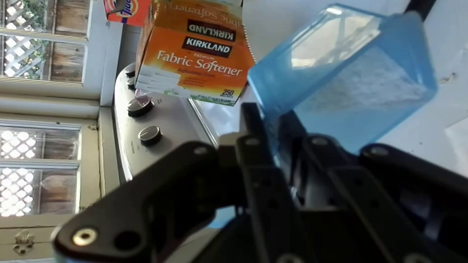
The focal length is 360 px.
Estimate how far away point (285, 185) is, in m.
0.096
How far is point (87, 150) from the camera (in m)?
1.189
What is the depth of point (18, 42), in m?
1.630
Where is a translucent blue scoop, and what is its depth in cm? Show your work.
Position in the image: (347, 73)
Opposite edges: (308, 23), (389, 129)
Span in pixels = √((389 − 308)² + (129 − 23)²) = 133 px
Real span ≈ 6.2 cm
Depth = focal length × real span / span in pixels = 360 × 6.2 / 133 = 16.8 cm
